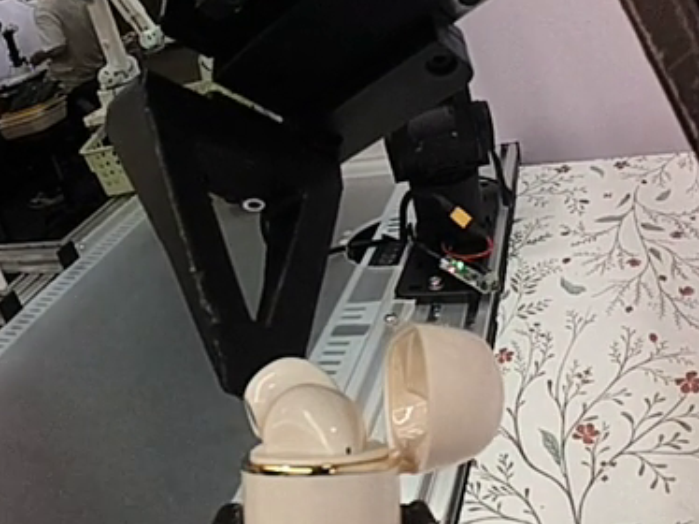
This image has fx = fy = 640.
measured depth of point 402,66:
6 inches
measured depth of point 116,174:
35 inches
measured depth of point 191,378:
19 inches
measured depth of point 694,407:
13 inches
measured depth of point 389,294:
21 inches
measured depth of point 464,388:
3 inches
